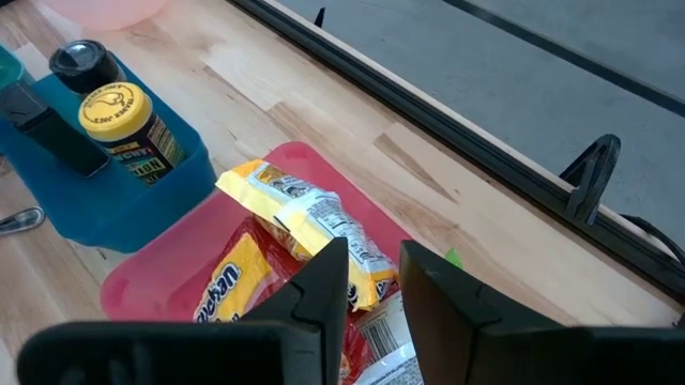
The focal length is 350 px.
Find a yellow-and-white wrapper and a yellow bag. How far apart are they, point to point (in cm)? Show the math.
Yellow-and-white wrapper: at (305, 217), depth ≈ 19.7 cm
Yellow bag: at (227, 280), depth ≈ 21.6 cm
Difference across the image ≈ 6.5 cm
Depth difference = 21.6 − 19.7 = 1.9 cm
Distance = √(difference across the image² + depth difference²) = √(6.5² + 1.9²) = 6.8 cm
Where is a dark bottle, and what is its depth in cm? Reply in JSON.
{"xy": [80, 62], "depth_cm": 28.4}
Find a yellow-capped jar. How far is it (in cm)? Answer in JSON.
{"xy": [121, 120], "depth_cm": 24.8}
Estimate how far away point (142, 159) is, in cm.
28.6
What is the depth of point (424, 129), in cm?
37.3
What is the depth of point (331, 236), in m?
0.192
